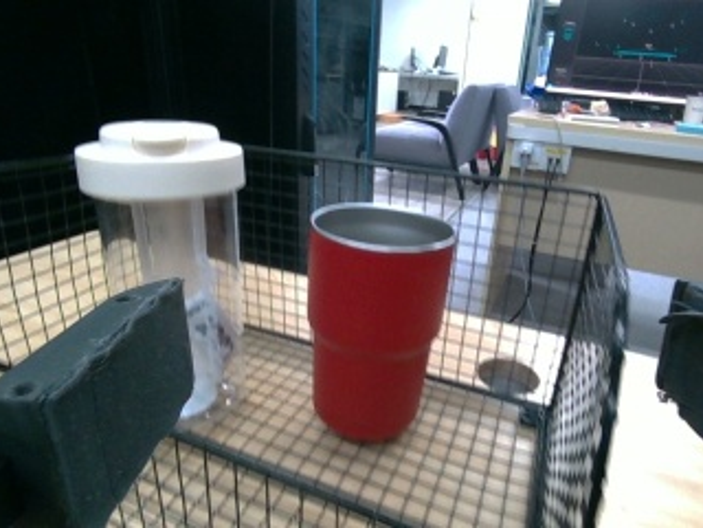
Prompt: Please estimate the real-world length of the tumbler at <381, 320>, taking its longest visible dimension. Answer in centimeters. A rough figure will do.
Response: 15 cm

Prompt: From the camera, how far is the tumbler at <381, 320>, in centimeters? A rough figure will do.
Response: 25 cm

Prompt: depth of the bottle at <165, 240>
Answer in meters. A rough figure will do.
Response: 0.24 m

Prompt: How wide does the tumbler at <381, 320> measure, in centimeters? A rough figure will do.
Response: 7 cm

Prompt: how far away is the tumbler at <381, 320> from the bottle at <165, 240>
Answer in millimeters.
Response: 118 mm

